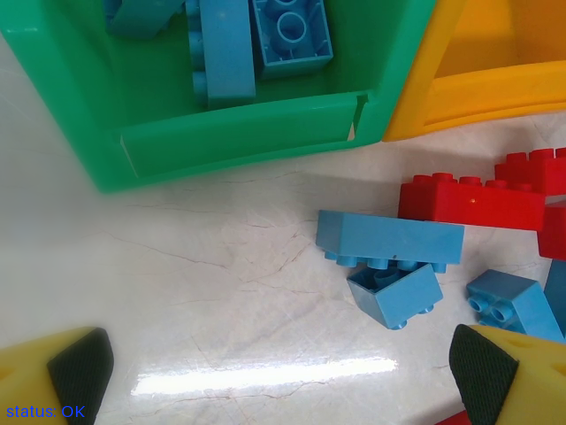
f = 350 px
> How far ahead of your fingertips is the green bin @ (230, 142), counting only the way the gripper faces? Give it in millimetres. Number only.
63
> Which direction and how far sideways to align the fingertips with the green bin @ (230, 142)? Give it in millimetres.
19 to the left
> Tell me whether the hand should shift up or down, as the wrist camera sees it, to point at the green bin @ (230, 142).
up
